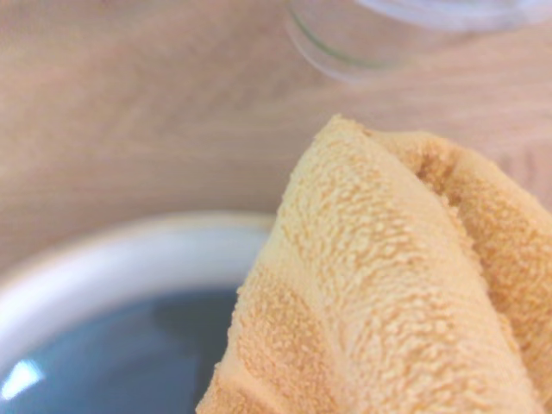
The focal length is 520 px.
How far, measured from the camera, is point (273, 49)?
0.21m

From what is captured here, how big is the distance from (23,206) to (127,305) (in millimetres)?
55

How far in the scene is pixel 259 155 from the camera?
208mm

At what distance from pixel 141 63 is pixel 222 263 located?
0.284 ft

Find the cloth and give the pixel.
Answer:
(388, 293)

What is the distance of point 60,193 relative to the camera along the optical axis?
200 mm

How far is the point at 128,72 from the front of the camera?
207 millimetres

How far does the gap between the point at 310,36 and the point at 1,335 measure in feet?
0.54

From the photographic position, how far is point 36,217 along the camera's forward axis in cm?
19.9

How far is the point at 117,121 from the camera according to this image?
0.20 metres

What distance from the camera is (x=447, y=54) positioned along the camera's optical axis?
0.22 meters

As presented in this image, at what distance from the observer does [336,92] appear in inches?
8.37

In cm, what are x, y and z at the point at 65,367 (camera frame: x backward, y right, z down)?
(-19.1, -8.0, 5.8)

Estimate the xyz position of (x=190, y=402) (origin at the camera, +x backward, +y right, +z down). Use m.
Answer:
(-0.193, -0.034, 0.071)

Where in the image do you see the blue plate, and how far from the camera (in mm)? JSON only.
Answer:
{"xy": [120, 353], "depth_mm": 193}

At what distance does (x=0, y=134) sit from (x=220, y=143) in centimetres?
8.4
